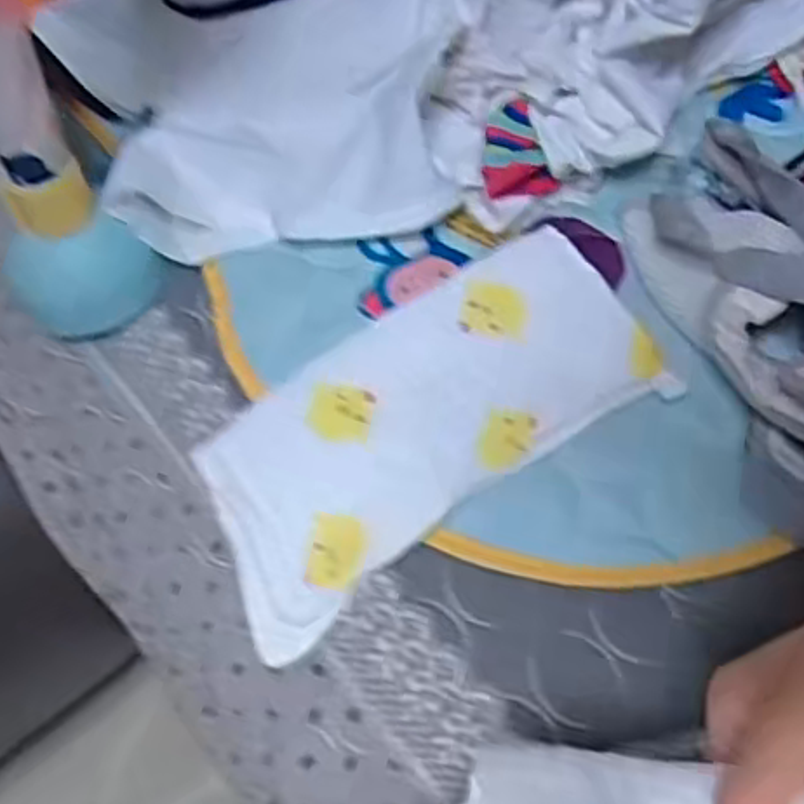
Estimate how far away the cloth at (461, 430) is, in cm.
57.4
